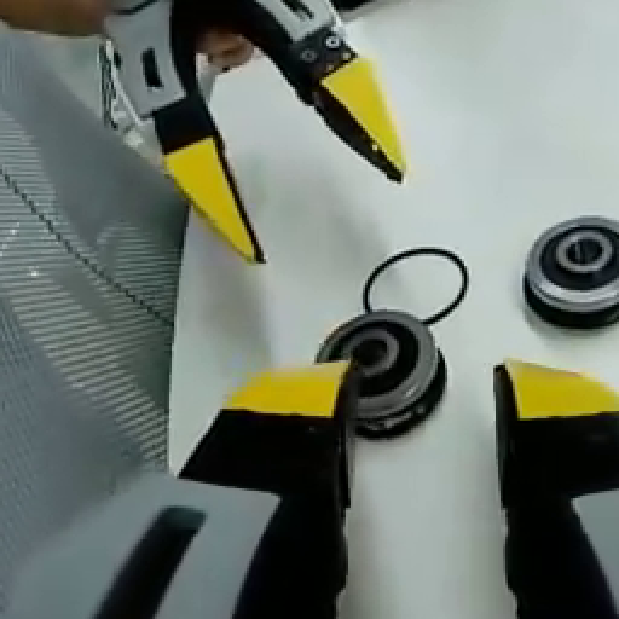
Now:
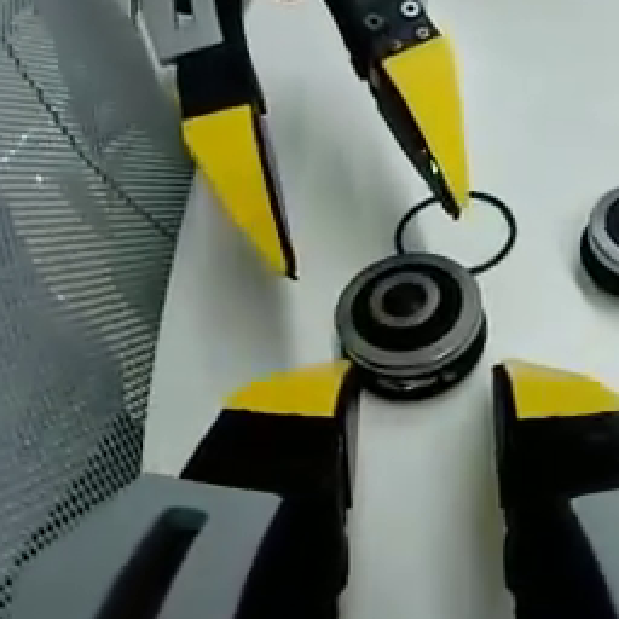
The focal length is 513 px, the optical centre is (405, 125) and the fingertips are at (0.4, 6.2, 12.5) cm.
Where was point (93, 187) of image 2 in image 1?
[89, 279]
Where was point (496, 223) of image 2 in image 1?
[451, 274]
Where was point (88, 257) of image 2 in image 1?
[92, 340]
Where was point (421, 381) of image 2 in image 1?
[394, 417]
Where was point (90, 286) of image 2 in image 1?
[98, 366]
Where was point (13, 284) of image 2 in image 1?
[26, 369]
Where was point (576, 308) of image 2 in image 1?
[526, 339]
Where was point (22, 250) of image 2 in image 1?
[30, 339]
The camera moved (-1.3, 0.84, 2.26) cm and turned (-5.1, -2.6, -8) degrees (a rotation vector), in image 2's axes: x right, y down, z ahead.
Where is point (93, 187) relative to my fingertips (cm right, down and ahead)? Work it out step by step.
Match in image 1: (89, 279)
Lens distortion: too large to triangulate
Depth by eye ≈ 20.5 cm
Right of the camera ≈ -14.5 cm
Down from the camera ≈ 2.9 cm
Offset = (right, down, depth) - fingertips = (-14.5, 2.9, 20.5) - (0.4, 6.2, 12.5) = (-14.9, -3.3, 8.0) cm
Between the fingers? no
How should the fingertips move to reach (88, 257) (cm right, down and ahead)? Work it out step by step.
Match in image 1: (92, 340)
Lens distortion: too large to triangulate
Depth by eye ≈ 18.8 cm
Right of the camera ≈ -13.9 cm
Down from the camera ≈ 5.8 cm
Offset = (right, down, depth) - fingertips = (-13.9, 5.8, 18.8) - (0.4, 6.2, 12.5) = (-14.3, -0.4, 6.3) cm
Between the fingers? no
